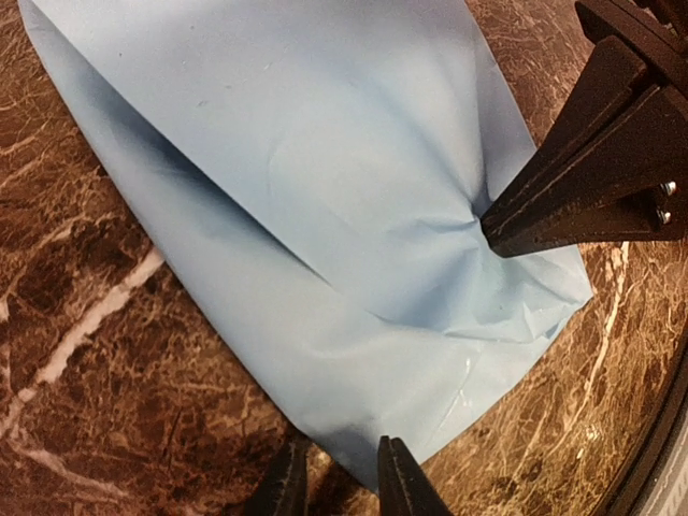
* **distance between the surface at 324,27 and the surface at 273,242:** 7 centimetres
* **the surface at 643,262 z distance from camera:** 17 centimetres
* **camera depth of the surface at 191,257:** 9 centimetres
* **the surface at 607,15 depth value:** 8 centimetres
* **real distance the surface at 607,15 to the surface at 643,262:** 16 centimetres
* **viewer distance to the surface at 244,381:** 10 centimetres
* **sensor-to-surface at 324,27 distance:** 10 centimetres
